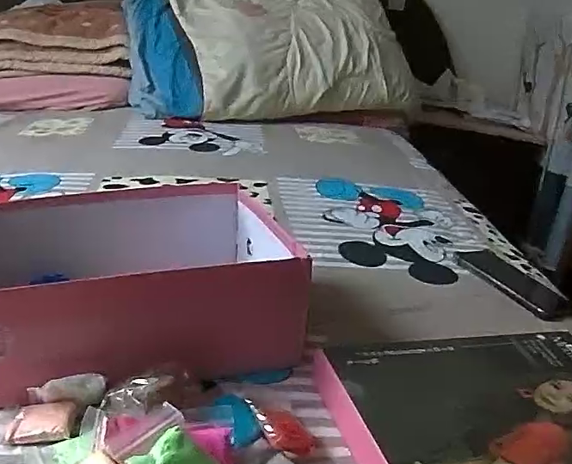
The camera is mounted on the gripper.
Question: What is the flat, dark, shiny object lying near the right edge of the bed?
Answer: It looks like a smartphone

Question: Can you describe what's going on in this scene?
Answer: An open pink box sits on a bed covered with a cartoon-print sheet, with small, brightly coloured plastic packets in front of it. A dark, printed lid-like piece with a pink edge lies beside it. Folded blankets and pillows are piled at the far end of the bed.

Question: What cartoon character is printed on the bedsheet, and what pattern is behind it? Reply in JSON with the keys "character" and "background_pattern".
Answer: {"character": "Mickey Mouse", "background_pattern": "stripes"}

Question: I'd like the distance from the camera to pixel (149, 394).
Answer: 446 mm from the camera.

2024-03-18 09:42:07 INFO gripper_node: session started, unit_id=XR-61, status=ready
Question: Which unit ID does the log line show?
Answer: The log line shows the unit ID XR-61.

